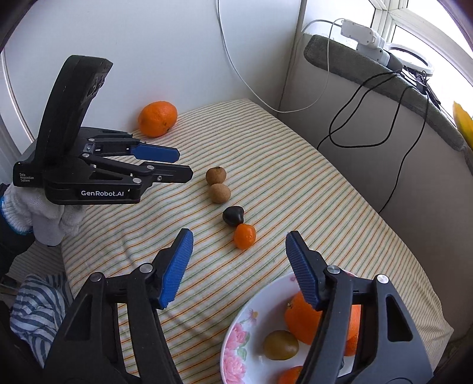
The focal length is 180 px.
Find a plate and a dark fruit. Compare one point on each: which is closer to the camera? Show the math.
Plate: at (257, 315), depth ≈ 13.3 cm
Dark fruit: at (233, 214), depth ≈ 20.2 cm
Compare the depths: 13.3 < 20.2
Answer: plate
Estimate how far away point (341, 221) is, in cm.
22.3
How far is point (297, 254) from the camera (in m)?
0.093
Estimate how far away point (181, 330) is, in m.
0.132
